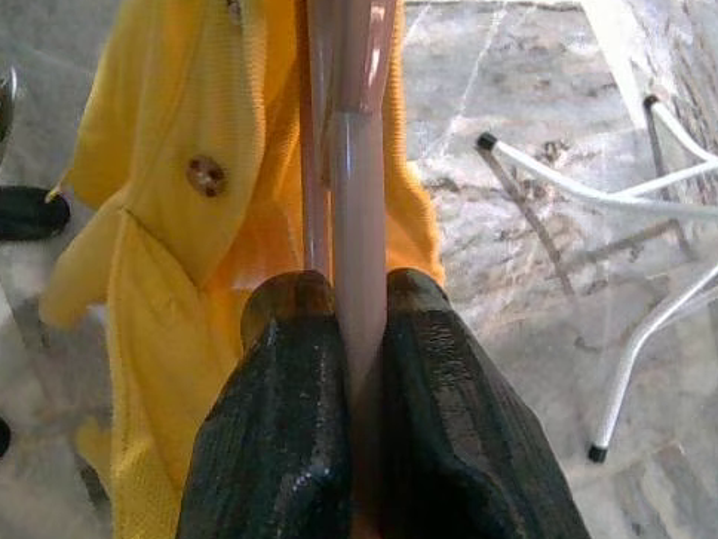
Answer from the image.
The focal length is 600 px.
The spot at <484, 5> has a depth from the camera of 114.5cm.
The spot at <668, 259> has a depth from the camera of 120.1cm.
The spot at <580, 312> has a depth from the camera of 107.7cm.
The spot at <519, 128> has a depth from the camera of 111.3cm.
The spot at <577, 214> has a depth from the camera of 112.7cm.
